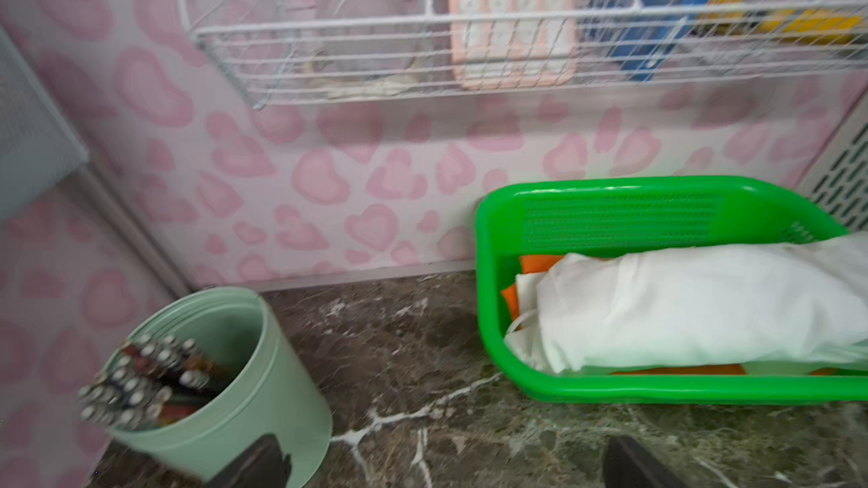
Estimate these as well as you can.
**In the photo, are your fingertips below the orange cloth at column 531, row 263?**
Yes.

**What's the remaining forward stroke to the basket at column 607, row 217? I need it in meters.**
0.347 meters.

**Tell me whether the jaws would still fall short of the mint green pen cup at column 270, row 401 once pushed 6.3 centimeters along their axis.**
Yes

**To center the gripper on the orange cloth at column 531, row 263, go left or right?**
Pretty sure it's right.

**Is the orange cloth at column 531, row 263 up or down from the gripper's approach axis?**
It's down.

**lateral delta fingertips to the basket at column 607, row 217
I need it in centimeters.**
About 20.7 centimeters right, I think.

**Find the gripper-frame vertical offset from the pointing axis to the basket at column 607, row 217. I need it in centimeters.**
Go 6.1 centimeters down.

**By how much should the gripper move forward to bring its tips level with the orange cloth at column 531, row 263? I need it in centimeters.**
Still 33.6 centimeters.

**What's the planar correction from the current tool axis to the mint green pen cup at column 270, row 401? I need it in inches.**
Move 5.0 inches left and 4.1 inches down.

